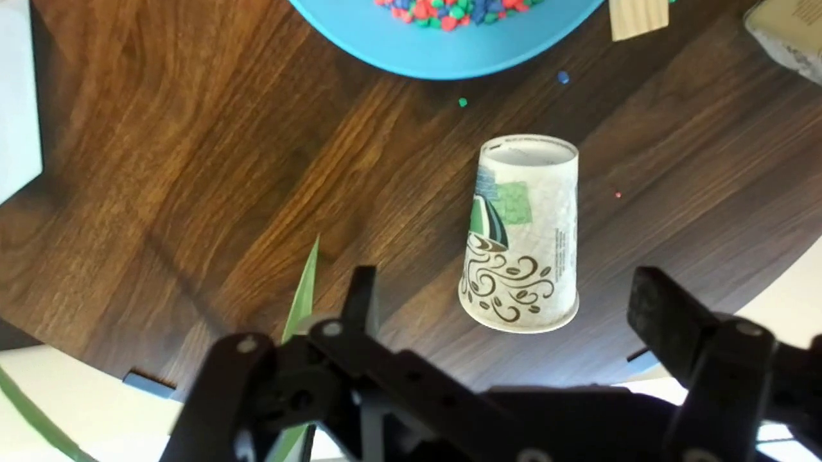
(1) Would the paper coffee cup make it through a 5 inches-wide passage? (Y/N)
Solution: Y
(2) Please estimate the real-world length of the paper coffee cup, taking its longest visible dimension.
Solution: It's about 5.3 inches long.
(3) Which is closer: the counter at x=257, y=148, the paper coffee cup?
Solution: The paper coffee cup is closer to the camera.
